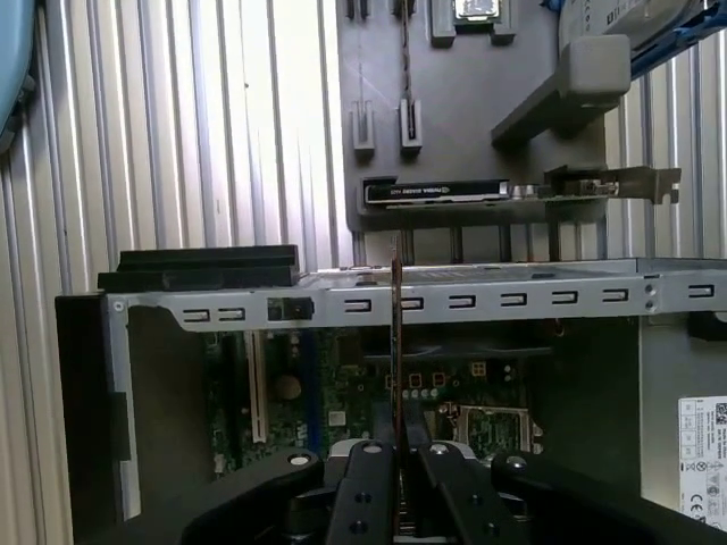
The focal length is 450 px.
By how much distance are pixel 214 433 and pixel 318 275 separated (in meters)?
0.160

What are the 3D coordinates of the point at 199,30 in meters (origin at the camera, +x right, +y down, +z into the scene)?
(-0.130, -0.196, 0.351)

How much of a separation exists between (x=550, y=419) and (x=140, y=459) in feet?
0.854

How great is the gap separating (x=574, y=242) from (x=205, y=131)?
309mm

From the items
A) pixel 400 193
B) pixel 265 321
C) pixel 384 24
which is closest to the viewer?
pixel 265 321

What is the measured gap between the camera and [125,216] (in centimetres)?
35.6

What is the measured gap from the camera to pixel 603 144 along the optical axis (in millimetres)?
353

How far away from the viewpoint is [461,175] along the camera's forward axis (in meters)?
0.350

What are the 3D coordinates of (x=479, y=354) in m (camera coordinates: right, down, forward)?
(0.053, 0.036, 0.207)

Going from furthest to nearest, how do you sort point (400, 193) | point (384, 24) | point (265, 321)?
point (384, 24) > point (400, 193) > point (265, 321)

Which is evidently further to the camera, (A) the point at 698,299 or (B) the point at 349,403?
(B) the point at 349,403

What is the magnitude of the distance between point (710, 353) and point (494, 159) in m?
0.200

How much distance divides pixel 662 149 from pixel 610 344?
0.219 meters

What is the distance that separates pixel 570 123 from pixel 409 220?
144 millimetres

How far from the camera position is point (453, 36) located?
0.334 m

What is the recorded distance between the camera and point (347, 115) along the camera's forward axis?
1.146 ft

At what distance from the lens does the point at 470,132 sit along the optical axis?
0.348 m

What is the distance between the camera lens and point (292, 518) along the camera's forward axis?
10.4 centimetres

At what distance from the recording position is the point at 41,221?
356mm

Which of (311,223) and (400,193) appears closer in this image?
(400,193)

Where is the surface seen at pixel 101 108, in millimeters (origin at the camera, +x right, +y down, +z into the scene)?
(-209, -134, 352)

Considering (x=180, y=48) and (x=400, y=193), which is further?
(x=180, y=48)

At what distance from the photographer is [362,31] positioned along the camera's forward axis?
34.5 cm
